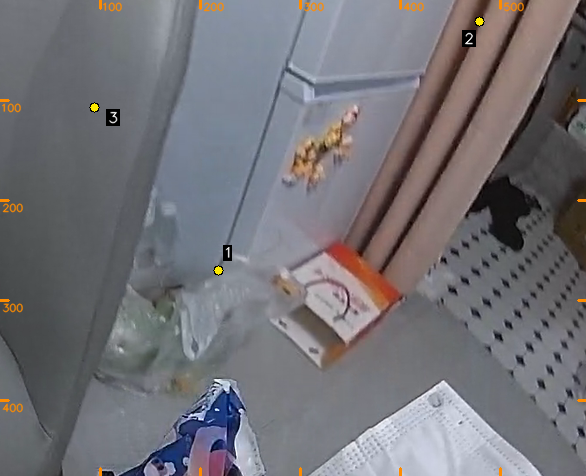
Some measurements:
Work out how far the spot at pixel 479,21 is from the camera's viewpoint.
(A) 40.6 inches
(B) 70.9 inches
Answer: A
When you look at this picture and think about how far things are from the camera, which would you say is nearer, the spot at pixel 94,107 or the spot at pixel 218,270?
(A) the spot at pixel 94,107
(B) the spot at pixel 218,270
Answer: A
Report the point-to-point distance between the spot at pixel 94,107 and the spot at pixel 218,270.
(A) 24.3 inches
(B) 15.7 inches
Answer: A
